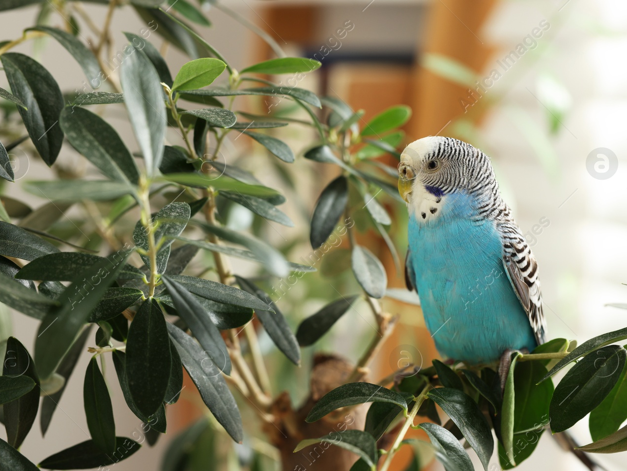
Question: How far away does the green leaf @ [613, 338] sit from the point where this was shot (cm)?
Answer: Approximately 26.9 cm

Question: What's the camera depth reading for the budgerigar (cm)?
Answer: Approximately 34.8 cm

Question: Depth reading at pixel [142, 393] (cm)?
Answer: Approximately 25.6 cm

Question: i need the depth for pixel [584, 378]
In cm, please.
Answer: Approximately 27.4 cm

